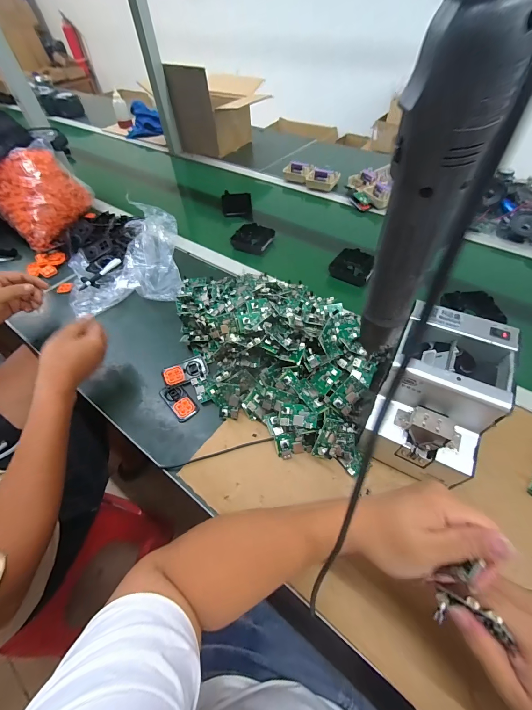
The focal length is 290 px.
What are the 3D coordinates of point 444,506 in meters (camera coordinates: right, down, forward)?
(0.145, 0.123, 0.239)

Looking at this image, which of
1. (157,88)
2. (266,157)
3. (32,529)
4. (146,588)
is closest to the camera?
(146,588)

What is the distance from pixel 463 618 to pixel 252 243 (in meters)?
0.740

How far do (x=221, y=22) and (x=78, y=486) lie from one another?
6.731ft

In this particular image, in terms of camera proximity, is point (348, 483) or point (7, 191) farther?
point (7, 191)

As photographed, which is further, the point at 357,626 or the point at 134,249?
the point at 134,249

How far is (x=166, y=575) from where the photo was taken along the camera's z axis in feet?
1.000

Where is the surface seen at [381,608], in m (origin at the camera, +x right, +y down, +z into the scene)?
(0.124, 0.274, 0.317)

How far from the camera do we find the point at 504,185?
0.804 meters

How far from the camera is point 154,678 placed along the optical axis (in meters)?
0.206

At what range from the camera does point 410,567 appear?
0.236 metres

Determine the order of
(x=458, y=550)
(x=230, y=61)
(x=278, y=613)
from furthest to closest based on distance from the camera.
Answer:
(x=230, y=61) > (x=278, y=613) > (x=458, y=550)

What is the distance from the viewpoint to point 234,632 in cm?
43.2

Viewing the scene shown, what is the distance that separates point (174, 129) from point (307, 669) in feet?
5.001

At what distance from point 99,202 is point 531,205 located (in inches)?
48.37

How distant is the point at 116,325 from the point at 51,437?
27.2cm

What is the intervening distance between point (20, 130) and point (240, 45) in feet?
4.412

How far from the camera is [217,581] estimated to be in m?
0.298

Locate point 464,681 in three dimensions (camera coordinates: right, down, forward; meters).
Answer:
(0.190, 0.312, 0.281)

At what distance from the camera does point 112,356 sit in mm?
553

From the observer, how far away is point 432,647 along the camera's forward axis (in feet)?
0.969

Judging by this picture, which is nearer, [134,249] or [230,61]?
[134,249]

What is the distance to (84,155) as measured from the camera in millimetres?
1227
